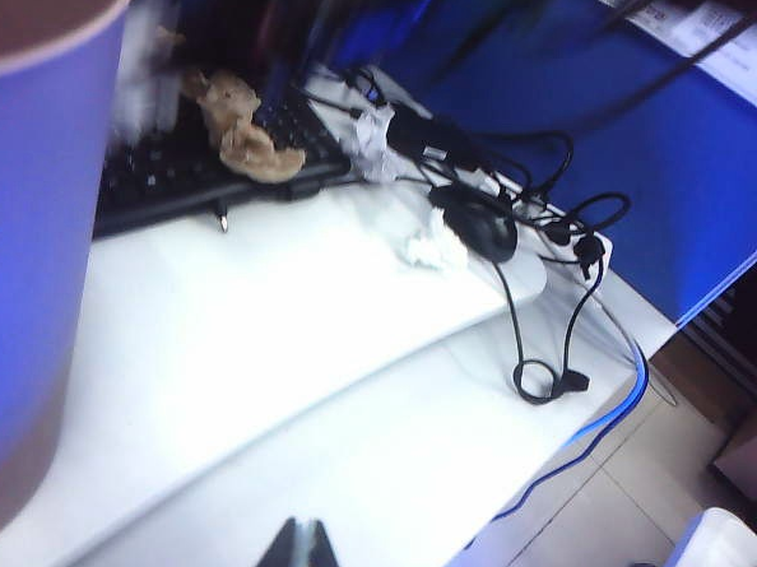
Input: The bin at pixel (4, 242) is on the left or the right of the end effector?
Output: left
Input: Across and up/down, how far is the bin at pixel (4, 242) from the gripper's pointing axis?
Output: 3.1 in to the left, 0.8 in up
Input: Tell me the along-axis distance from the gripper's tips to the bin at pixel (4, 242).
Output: 2.7 in
